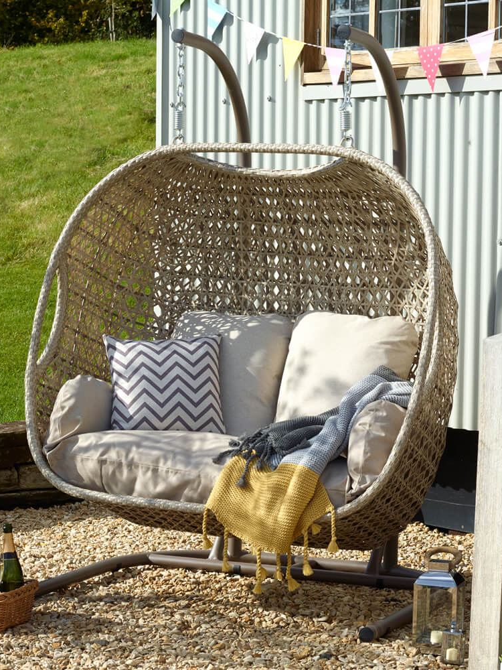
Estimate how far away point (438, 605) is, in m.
5.182
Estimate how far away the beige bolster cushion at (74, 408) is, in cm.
626.5
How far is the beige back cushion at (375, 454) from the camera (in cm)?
518.2
